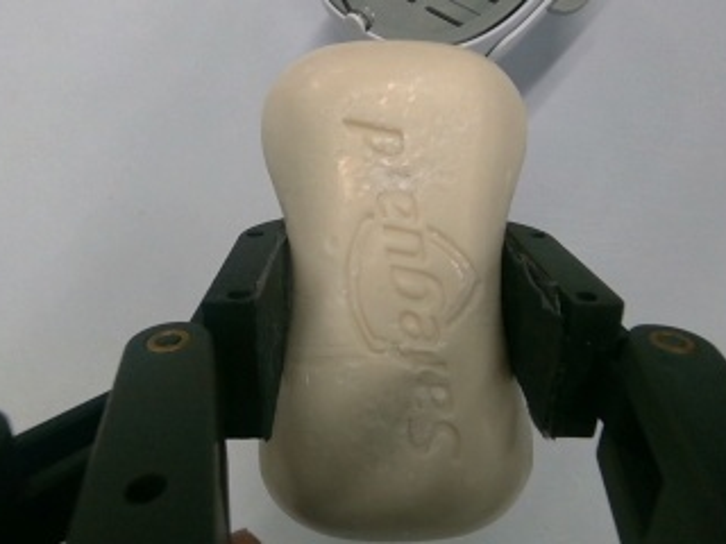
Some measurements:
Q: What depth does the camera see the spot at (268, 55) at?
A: 23 cm.
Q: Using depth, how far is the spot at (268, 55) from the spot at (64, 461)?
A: 21 cm.
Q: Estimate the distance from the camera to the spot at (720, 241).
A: 22 cm.
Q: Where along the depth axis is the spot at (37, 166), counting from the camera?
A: 22 cm.
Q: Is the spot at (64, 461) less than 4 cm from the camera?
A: No.
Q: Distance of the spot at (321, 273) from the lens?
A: 9 cm.
